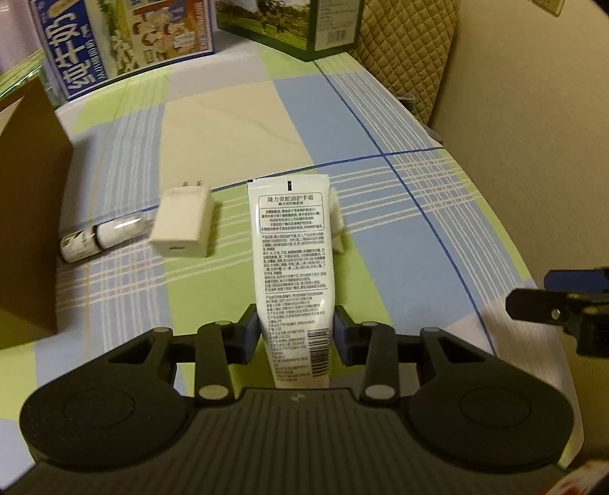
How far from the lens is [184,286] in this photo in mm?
198

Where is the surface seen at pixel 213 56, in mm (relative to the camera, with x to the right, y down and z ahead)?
(-139, -307, 383)

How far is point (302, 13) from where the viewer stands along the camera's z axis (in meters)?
0.31

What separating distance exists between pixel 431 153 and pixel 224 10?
0.48 metres

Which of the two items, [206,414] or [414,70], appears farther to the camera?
[414,70]

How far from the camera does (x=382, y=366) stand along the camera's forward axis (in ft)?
0.23

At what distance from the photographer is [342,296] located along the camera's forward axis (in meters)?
0.20

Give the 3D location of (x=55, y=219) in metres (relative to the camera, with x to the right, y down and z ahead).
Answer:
(-0.245, -0.023, 0.209)

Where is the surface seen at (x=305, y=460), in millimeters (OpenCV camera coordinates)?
(1, 40, 41)

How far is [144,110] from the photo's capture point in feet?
1.00

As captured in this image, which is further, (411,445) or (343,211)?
(343,211)

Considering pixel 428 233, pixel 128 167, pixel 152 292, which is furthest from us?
pixel 128 167

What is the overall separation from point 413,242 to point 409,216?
27mm

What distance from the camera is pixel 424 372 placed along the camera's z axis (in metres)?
0.08

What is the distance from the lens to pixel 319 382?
139mm

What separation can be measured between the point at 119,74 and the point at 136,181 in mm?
277

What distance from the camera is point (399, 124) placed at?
308mm

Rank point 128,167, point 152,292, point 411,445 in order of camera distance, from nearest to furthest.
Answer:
point 411,445 < point 152,292 < point 128,167

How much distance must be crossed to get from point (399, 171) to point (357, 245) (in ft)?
0.34

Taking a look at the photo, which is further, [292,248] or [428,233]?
[428,233]

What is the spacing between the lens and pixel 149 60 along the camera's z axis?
1.144ft

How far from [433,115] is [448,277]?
2.732 ft

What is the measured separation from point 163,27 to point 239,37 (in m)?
0.17
